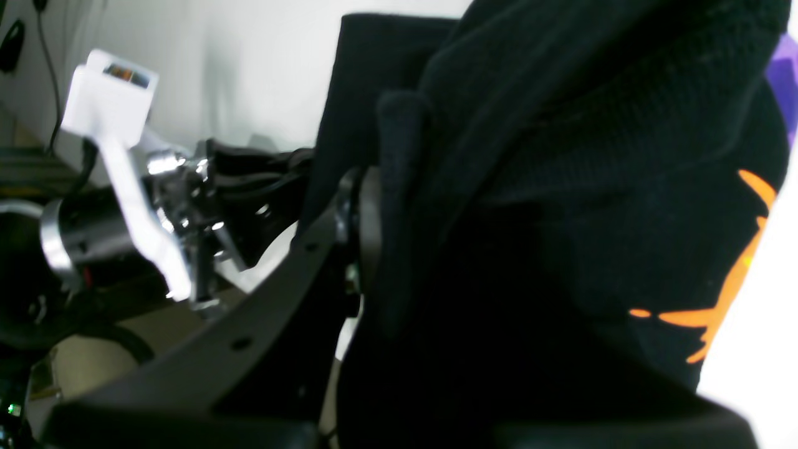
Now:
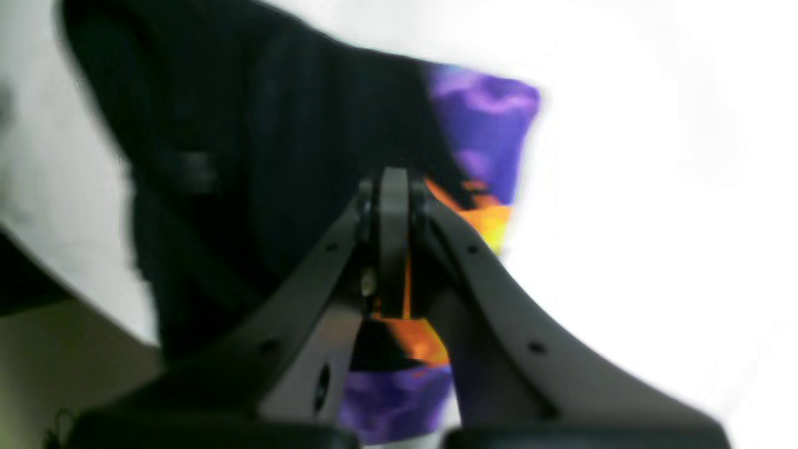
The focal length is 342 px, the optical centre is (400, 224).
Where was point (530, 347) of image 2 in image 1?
on the gripper
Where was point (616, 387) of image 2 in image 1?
on the gripper
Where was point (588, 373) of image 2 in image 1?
on the gripper
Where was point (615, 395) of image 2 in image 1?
on the gripper
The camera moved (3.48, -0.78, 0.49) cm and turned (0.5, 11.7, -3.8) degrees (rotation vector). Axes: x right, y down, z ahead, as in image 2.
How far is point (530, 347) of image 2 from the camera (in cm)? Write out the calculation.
Match in image 1: it moves with the camera, so can't triangulate
Estimated depth ≈ 5.8 cm
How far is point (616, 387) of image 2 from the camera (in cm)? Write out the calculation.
Match in image 1: it moves with the camera, so can't triangulate
Estimated depth ≈ 5.0 cm
